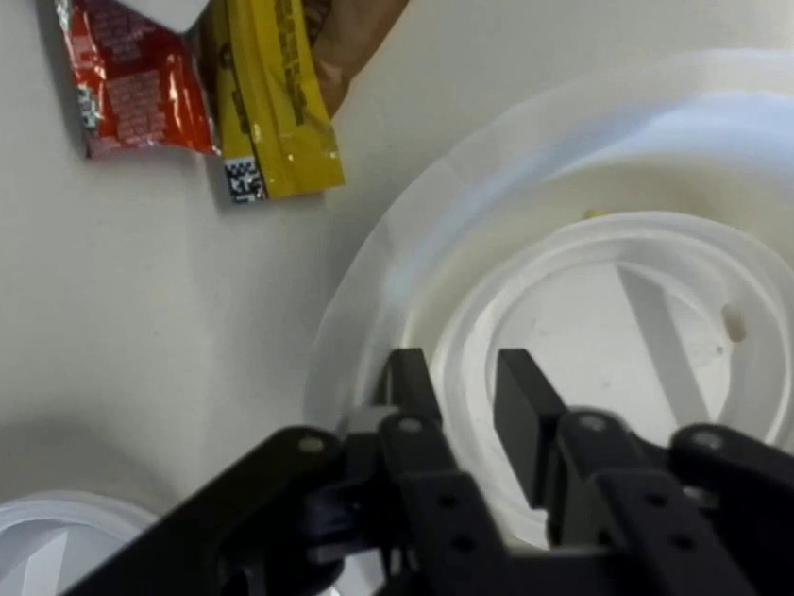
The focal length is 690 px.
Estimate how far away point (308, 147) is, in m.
0.170
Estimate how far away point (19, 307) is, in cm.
19.5
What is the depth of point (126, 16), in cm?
16.2
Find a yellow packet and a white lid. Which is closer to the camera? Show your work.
Yellow packet: at (274, 123), depth: about 16.6 cm
White lid: at (35, 543), depth: about 20.4 cm
Comparison: 16.6 < 20.4
Closer: yellow packet
